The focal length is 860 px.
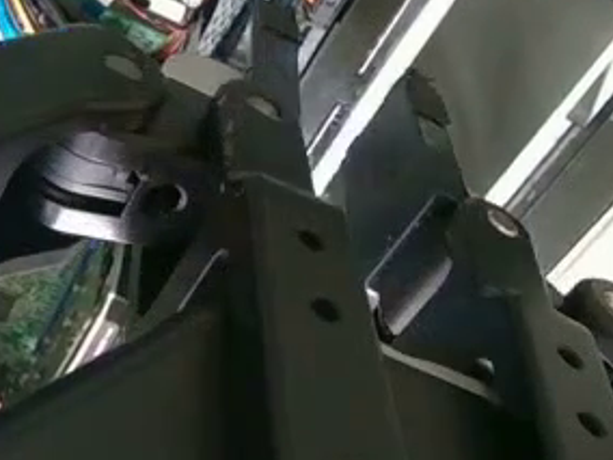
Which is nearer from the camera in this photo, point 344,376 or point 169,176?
point 344,376

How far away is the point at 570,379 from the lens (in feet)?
0.302

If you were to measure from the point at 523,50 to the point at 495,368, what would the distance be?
0.206 metres

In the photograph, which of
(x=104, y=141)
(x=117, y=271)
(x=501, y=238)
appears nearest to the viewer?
(x=104, y=141)

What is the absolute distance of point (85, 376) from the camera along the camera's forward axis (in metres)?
0.073

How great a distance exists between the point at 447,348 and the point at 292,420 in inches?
1.74

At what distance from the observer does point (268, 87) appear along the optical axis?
0.122 metres

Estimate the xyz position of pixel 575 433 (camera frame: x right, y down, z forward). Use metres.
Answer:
(0.026, 0.019, 0.085)

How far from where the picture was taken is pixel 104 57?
0.106 meters

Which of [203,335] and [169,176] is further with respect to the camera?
[169,176]

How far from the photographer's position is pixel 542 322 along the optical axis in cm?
9.9

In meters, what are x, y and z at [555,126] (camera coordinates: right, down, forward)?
(0.062, -0.026, 0.215)

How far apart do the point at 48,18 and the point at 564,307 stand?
0.769 ft

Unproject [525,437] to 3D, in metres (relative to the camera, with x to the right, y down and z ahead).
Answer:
(0.021, 0.020, 0.087)

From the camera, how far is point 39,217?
0.324 ft

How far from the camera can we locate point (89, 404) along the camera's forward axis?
0.070 m

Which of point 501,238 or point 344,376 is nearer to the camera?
point 344,376

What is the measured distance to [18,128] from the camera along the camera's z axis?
8.8cm

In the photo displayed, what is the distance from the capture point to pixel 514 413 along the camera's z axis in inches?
3.56

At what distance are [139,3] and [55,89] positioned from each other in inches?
10.83

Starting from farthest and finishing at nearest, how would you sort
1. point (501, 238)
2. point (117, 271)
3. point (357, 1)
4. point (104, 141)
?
point (117, 271)
point (357, 1)
point (501, 238)
point (104, 141)

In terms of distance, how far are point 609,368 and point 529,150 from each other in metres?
0.115

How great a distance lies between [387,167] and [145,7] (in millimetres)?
248
